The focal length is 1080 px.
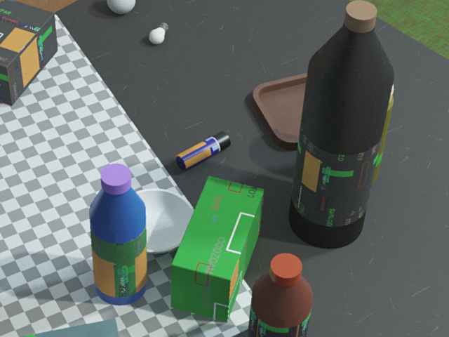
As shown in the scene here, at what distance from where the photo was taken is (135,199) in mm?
1074

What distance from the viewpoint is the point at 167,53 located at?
145.4 cm

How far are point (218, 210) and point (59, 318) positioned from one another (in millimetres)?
204

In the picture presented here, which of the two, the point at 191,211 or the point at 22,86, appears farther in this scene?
the point at 22,86

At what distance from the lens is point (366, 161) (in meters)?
1.14

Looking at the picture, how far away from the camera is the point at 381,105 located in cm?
108.4

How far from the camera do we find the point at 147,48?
4.789 ft

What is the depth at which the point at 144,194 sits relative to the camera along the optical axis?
1.24 meters

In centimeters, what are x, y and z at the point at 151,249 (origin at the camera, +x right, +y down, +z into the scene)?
(-8.2, 9.1, 121.1)

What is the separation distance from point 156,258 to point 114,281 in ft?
0.29

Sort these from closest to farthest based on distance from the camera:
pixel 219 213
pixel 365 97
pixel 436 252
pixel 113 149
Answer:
pixel 365 97 → pixel 219 213 → pixel 436 252 → pixel 113 149

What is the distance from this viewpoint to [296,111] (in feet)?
4.53

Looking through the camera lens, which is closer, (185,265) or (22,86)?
(185,265)

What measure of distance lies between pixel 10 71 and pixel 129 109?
0.16 metres

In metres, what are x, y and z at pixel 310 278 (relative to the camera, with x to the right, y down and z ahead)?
(0.096, 0.123, 1.202)

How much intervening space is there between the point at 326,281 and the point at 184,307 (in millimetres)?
165

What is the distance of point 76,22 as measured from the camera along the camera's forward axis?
149.1cm
